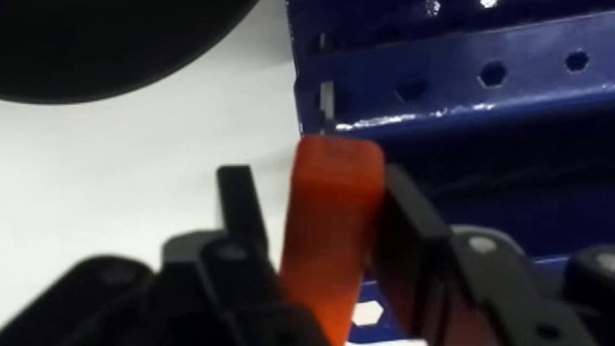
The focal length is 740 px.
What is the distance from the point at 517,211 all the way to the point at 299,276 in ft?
0.554

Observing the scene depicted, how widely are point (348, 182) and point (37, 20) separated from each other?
180 mm

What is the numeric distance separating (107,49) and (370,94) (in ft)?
0.320

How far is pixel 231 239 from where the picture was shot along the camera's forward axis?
13.2 cm

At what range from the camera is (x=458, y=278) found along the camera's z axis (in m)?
0.120

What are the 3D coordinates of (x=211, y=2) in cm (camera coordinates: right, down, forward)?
(-3.3, -5.9, 25.7)

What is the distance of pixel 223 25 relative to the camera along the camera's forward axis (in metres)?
0.247

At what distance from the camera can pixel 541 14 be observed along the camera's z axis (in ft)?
0.938

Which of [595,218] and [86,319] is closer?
[86,319]

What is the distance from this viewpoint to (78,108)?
319mm

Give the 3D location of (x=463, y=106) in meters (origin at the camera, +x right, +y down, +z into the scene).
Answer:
(0.051, -0.022, 0.257)

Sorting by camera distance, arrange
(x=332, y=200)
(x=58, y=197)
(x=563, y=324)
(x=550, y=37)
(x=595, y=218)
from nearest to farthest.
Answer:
(x=563, y=324) < (x=332, y=200) < (x=550, y=37) < (x=595, y=218) < (x=58, y=197)

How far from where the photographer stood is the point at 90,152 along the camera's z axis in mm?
327

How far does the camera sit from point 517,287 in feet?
0.375

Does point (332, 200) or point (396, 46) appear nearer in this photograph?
point (332, 200)

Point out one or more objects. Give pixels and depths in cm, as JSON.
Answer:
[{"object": "T-shaped orange-red handle", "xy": [333, 205], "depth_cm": 15.1}]

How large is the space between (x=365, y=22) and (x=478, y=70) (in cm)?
5.2

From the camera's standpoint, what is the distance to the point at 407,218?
0.462 ft
